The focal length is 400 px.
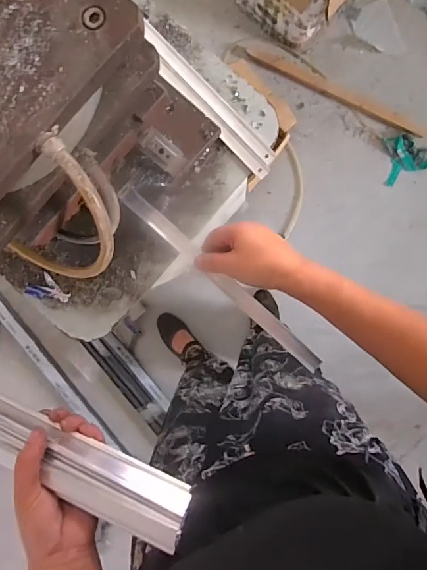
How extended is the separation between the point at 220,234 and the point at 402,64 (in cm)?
132.4

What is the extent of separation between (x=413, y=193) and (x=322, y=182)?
12.62 inches

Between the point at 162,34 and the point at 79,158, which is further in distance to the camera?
the point at 162,34

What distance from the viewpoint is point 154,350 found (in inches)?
55.41

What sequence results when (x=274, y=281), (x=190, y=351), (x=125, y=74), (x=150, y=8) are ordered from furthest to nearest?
(x=190, y=351)
(x=150, y=8)
(x=274, y=281)
(x=125, y=74)

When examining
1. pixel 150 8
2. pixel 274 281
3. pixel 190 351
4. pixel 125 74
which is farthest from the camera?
pixel 190 351

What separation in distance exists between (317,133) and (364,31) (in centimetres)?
40.6

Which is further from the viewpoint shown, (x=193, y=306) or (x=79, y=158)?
(x=193, y=306)

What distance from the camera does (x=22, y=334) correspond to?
1.434m

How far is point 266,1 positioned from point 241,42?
161 mm

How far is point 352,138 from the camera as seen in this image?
1.363 meters

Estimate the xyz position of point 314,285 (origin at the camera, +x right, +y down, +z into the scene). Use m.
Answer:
(0.097, -0.001, 0.385)

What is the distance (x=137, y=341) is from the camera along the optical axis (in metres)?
1.424

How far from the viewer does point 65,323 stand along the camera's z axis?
0.551 meters

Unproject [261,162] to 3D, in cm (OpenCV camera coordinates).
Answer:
(6.4, -16.3, 51.4)

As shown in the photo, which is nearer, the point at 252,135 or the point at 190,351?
the point at 252,135

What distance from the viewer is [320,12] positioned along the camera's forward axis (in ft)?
3.612

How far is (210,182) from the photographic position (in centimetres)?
52.5

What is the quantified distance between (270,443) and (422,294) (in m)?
1.184

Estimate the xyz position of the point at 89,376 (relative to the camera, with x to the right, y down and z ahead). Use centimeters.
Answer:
(-43.3, 31.2, 143.4)

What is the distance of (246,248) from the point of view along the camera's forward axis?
1.306ft

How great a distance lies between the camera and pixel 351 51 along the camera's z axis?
1.337 meters

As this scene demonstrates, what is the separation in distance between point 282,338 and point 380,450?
0.184m
